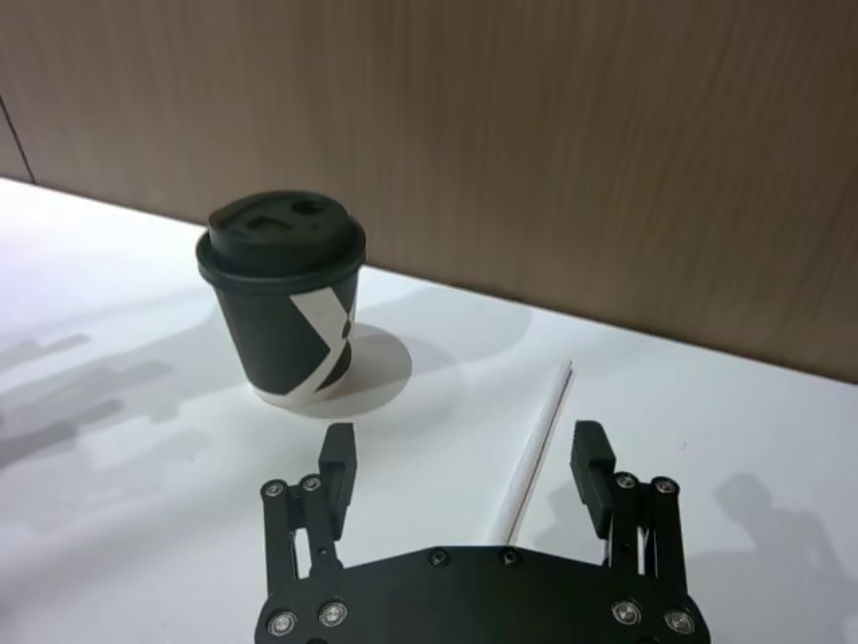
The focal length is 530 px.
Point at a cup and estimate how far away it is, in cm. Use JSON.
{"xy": [282, 255], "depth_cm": 25.4}
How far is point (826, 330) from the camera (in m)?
0.34
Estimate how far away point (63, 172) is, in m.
0.56
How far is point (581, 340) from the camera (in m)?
0.38
